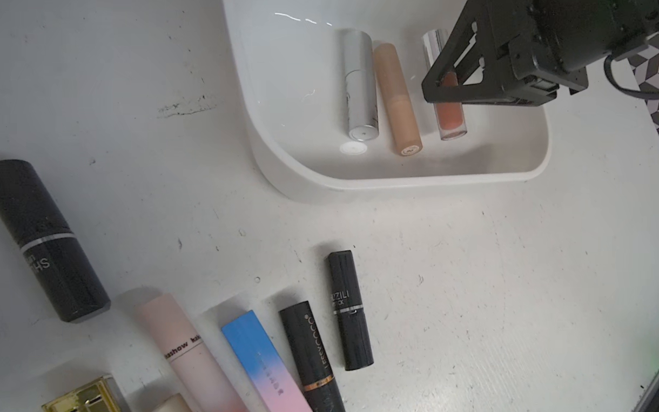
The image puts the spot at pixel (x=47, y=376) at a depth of 0.208 metres.
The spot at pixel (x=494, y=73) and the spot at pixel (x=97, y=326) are 0.272 metres apart.
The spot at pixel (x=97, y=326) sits 0.220 metres from the camera.
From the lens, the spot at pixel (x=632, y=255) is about 0.396 metres away.
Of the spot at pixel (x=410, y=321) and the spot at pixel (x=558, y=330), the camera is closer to the spot at pixel (x=410, y=321).
